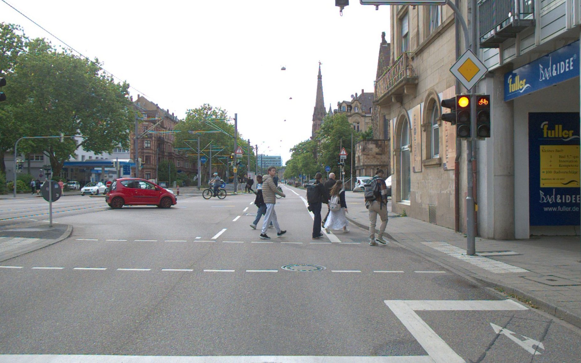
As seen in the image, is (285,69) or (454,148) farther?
(285,69)

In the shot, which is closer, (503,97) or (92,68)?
(503,97)

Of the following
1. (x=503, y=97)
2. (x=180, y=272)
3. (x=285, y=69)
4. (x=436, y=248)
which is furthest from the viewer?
(x=285, y=69)

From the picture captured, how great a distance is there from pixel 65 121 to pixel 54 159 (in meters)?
10.4

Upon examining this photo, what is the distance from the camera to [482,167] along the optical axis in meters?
12.9

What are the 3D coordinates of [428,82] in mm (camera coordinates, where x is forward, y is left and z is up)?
(16628, -4487, 3050)

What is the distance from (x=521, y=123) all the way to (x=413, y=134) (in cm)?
602

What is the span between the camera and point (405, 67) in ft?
58.5

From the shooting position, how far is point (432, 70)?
1616cm

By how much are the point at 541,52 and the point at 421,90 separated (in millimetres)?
6364

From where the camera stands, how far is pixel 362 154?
7247cm

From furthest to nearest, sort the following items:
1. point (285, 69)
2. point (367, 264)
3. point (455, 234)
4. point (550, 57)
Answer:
point (285, 69), point (455, 234), point (550, 57), point (367, 264)

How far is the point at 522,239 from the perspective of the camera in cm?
1228

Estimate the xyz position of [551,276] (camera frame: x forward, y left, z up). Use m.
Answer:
(7.71, -3.92, -1.36)

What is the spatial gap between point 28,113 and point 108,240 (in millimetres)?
61973

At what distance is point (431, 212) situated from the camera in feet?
54.5

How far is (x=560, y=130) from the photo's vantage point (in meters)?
12.6

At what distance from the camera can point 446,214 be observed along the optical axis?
49.0 feet

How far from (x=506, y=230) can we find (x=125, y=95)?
74.6m

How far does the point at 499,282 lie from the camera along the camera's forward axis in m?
7.32

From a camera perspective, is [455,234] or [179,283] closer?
[179,283]

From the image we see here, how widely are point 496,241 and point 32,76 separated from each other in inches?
2763

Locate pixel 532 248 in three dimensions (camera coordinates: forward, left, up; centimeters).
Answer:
(1075, -507, -133)
